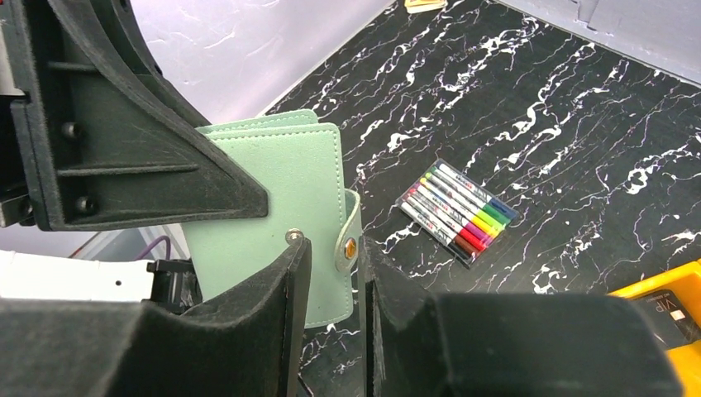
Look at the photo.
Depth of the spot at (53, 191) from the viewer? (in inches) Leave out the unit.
5.2
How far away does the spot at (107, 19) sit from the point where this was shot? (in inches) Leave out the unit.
5.8
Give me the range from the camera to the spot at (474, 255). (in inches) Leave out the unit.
19.4
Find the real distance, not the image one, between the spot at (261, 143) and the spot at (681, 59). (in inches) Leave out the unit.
26.7
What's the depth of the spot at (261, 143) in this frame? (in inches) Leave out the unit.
6.3
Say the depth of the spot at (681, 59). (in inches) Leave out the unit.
20.9
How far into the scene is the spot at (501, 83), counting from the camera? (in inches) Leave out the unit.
23.9
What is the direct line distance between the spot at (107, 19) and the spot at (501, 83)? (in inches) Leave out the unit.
23.4
